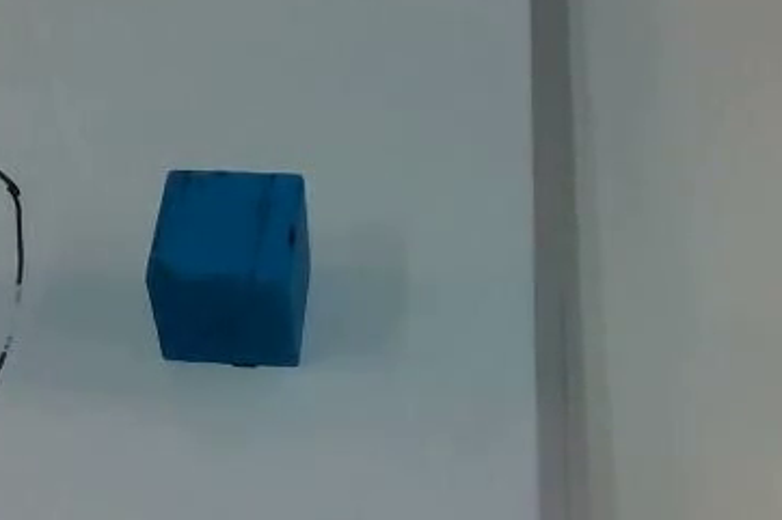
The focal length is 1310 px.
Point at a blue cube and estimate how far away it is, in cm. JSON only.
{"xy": [232, 270], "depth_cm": 43.3}
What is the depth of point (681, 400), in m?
0.460
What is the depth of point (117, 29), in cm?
59.4
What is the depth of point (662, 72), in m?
0.569
